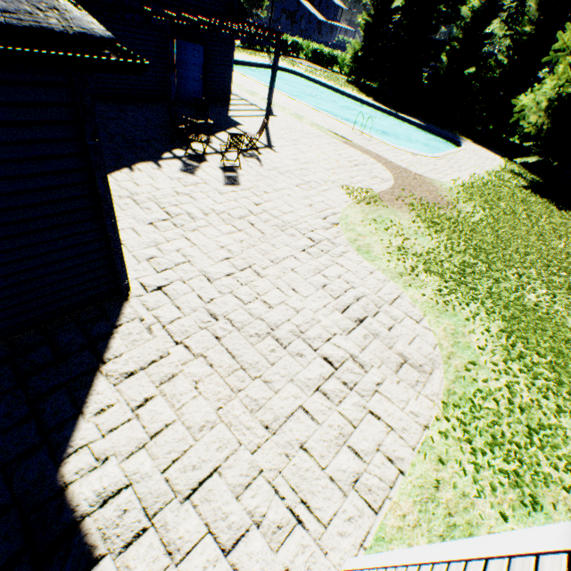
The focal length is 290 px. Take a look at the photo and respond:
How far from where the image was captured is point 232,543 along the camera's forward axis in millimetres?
2963

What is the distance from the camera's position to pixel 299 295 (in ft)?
19.1

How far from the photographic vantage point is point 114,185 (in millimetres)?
7152

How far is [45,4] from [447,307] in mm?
7727

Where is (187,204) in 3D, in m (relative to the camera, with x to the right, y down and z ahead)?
(-2.49, -2.05, 7.27)

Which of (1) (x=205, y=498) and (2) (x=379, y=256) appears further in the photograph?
(2) (x=379, y=256)

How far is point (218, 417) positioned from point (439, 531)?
120 inches

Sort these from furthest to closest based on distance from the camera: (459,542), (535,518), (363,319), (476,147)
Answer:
(476,147)
(363,319)
(535,518)
(459,542)

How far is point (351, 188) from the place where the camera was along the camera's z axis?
10180 mm

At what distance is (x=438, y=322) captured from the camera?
621 cm

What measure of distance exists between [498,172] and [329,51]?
99.6 ft

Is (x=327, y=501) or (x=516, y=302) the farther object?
(x=516, y=302)

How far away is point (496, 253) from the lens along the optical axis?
9125 millimetres

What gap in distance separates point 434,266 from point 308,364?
4990 mm

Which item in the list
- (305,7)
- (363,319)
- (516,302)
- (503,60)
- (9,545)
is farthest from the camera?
(305,7)

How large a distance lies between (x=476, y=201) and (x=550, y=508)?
11800 millimetres

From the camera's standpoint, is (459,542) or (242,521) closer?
(459,542)

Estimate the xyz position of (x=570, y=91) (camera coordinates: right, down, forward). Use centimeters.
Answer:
(1530, -1041, 1532)

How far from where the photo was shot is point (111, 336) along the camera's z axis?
4.28m

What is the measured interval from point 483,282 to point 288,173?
6.94m

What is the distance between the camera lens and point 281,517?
3211 mm

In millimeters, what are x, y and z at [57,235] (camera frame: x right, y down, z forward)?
(-2851, -630, 3570)

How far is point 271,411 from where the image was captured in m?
4.02
